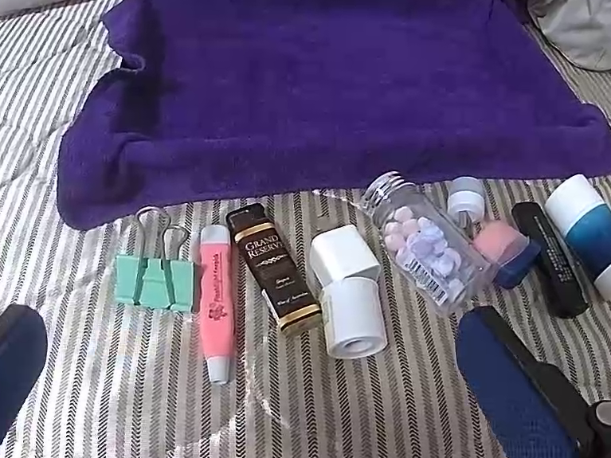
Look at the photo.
Question: If I nudge the small white cap near (464, 194) away from the white roll, which way does it travel in the photo, right or left?
Answer: right

Question: If the small white cap near (464, 194) were pushed a little toward the left edge of the frame, would it get farther from the centre?
Answer: no

Question: Suppose the camera were aimed squarely at the green clip. Which way, left or right, should it pan to center the white roll?
Answer: right

Question: Would the green clip have to move rightward in the picture to reach its centre?
Answer: yes

